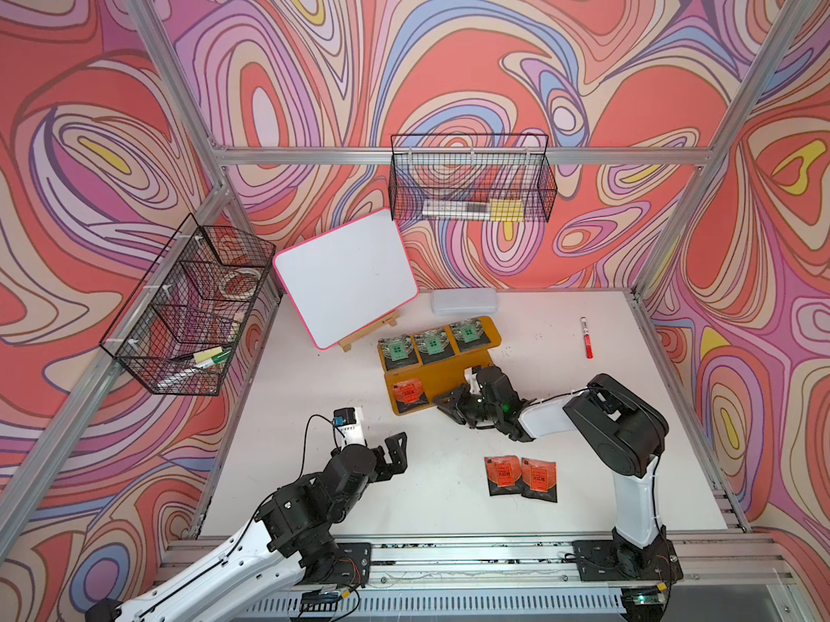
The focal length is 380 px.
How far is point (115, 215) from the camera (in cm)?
64.8
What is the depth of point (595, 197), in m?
1.02
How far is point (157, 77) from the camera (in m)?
0.75
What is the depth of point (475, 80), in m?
0.81
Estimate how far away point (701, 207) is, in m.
0.98
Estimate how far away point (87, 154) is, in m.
0.60
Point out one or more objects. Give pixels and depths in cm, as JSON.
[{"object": "yellow sticky notes block", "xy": [500, 210], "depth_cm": 83.5}, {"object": "tape roll in basket", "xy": [234, 284], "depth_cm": 89.0}, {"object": "white plastic pencil case", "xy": [445, 301], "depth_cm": 119.5}, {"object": "wooden whiteboard easel stand", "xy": [345, 344], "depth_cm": 104.8}]
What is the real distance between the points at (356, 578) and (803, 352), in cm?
92.9
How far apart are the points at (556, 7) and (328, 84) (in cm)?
48.0
